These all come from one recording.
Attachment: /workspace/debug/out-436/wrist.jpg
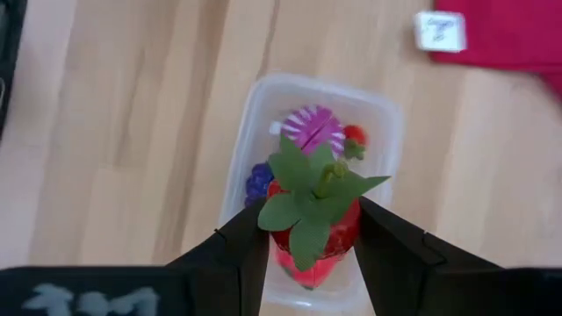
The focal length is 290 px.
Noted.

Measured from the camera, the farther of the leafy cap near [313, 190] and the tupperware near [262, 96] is the tupperware.
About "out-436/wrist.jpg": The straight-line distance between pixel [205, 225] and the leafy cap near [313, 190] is 21 cm.
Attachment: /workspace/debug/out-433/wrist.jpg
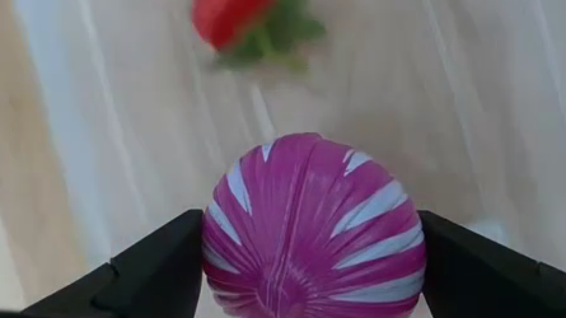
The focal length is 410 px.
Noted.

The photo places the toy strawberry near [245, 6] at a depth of 12 cm.
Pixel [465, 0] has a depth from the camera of 13 cm.
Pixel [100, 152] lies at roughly 15 cm from the camera.
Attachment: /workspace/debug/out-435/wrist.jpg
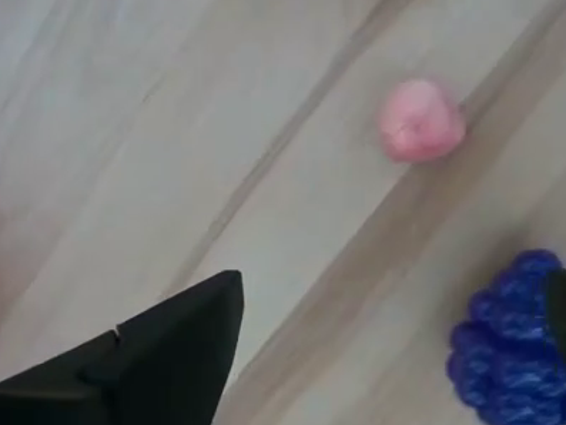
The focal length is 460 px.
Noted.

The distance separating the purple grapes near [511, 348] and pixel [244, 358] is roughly 11 cm.
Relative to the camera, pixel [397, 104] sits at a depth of 15 cm.
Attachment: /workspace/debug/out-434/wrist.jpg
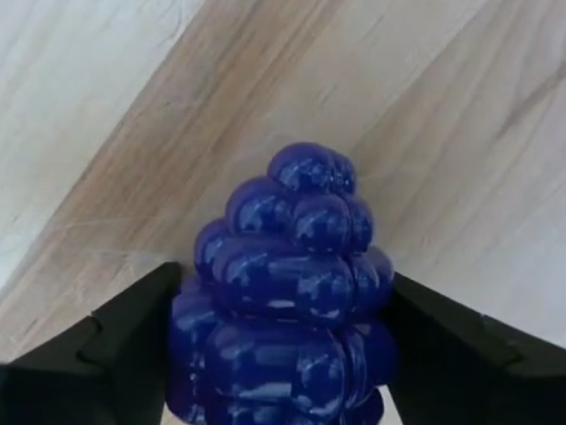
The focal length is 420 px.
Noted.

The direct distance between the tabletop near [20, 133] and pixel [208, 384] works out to 7 cm.
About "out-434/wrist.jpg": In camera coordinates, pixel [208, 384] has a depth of 7 cm.
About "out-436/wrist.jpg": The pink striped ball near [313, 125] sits 23 cm from the camera.
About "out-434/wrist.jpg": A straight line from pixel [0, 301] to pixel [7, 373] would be 9 cm long.
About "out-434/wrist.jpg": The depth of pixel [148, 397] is 7 cm.
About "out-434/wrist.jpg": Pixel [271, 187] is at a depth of 8 cm.
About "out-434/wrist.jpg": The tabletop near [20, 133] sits 9 cm from the camera.
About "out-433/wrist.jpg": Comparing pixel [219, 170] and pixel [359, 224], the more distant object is pixel [219, 170].
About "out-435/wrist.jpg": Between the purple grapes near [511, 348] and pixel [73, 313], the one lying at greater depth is pixel [73, 313].
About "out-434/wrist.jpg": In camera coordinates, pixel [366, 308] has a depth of 8 cm.
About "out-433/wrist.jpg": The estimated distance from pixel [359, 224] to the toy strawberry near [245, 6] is 7 cm.
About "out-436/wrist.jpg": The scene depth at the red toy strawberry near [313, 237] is 8 cm.
